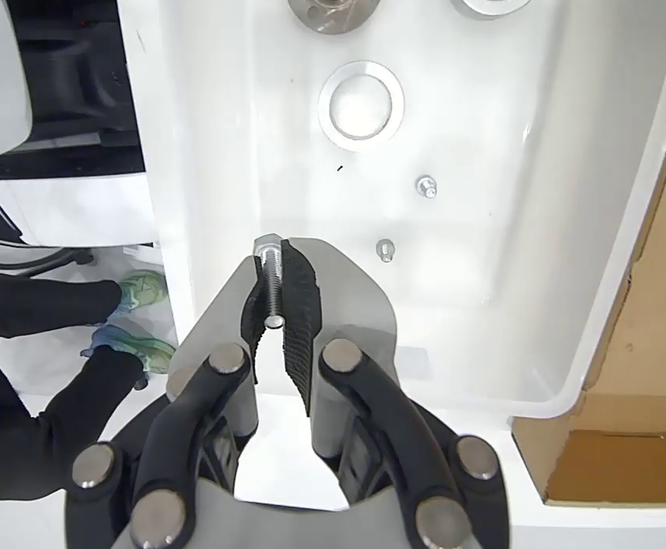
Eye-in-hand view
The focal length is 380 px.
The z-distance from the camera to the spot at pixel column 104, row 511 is 6.0 cm.
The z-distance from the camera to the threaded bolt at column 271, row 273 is 12.2 cm.
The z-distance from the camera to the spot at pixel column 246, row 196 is 25.6 cm.
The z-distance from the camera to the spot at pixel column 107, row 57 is 57.4 cm.
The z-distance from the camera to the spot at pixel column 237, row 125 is 23.6 cm.
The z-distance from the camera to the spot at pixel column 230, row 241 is 26.9 cm.
